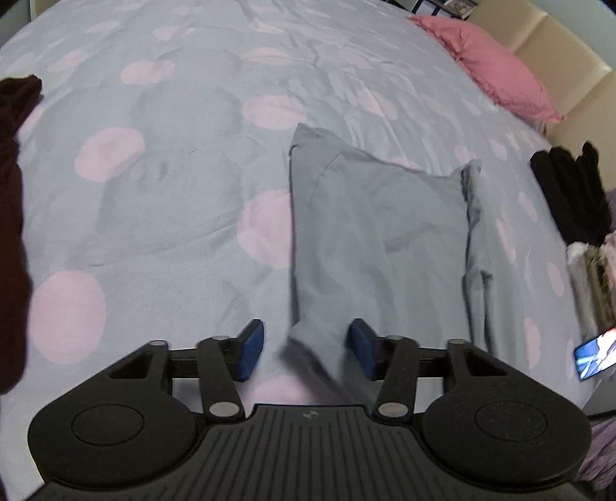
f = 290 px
<question>distance from camera to the surface at [527, 292] (m)? Just the number.</question>
<answer>0.332</answer>
<question>Looking at this photo, what's the depth of the surface at [157, 249] (m)? Just the number.</question>
<answer>0.195</answer>
<question>If I'm looking through this camera, how far away is the surface at [268, 157] (m)? Just the number.</question>
<answer>0.265</answer>
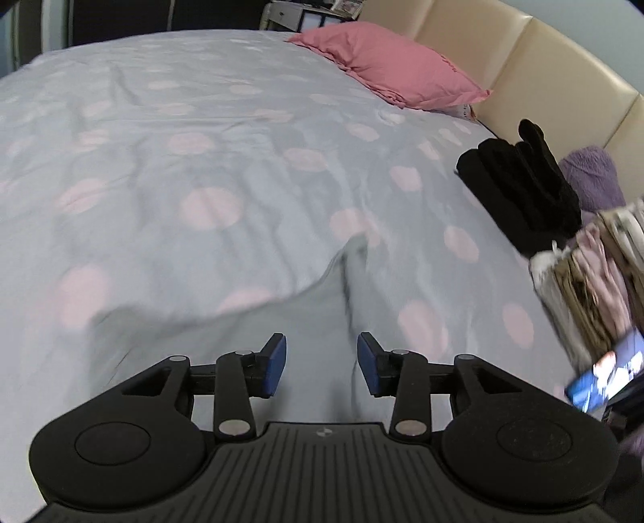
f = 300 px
<question>distance from camera to the surface at [276, 282] (m)? Just the number.</question>
<answer>0.297</answer>
<question>Looking at this photo, what's the depth of the surface at [481, 328] (m)? Just the number.</question>
<answer>0.340</answer>
<question>If I'm looking through this camera, how far away is the surface at [477, 54] (m)? Just the number.</question>
<answer>0.860</answer>
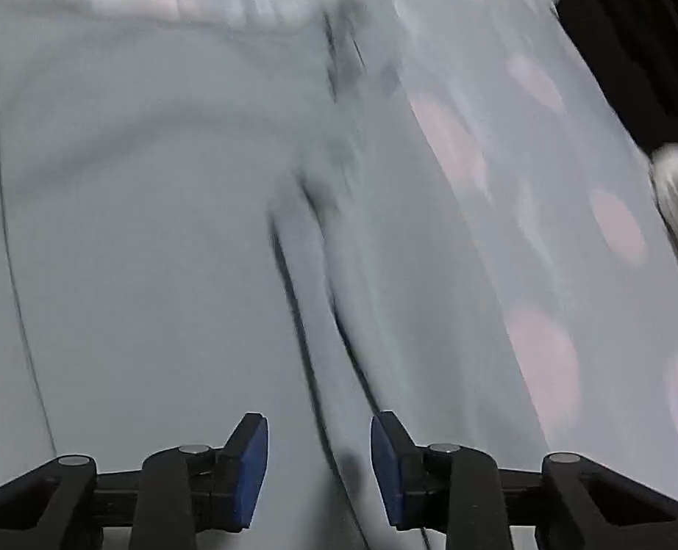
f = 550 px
<question>distance from camera to the surface at [476, 277] (m)? Just the number.</question>
<answer>0.293</answer>
<question>Looking at this photo, what's the depth of the surface at [250, 149] (m)? Just the number.</question>
<answer>0.266</answer>
<question>If I'm looking through this camera, how far away is the surface at [559, 64] (m)? Just the number.</question>
<answer>0.521</answer>
